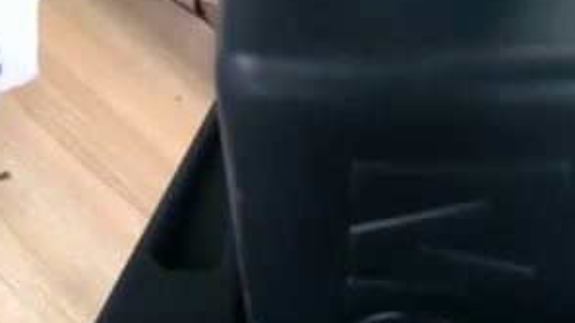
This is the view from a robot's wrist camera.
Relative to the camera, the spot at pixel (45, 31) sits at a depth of fourteen inches.
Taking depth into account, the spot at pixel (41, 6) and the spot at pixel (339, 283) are fourteen inches apart.
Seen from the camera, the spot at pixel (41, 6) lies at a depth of fifteen inches.
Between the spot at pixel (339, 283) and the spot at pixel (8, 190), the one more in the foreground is the spot at pixel (339, 283).
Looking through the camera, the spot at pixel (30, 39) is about ten inches away.
